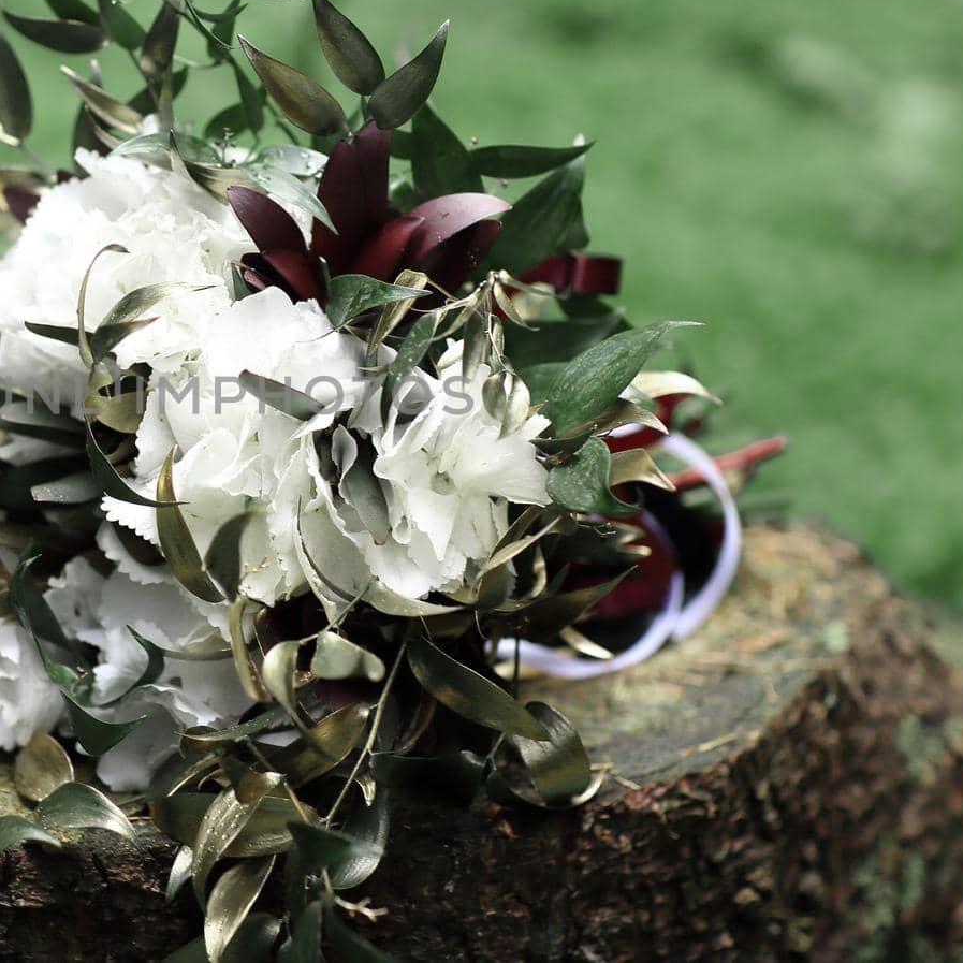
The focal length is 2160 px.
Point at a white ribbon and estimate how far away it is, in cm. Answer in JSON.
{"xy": [676, 601], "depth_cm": 66.1}
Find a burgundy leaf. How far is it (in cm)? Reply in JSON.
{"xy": [453, 216], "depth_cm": 55.1}
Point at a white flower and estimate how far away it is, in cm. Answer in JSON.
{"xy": [72, 246], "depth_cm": 55.6}
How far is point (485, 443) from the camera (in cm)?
52.7
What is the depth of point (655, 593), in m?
0.663
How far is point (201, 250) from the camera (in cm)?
55.7
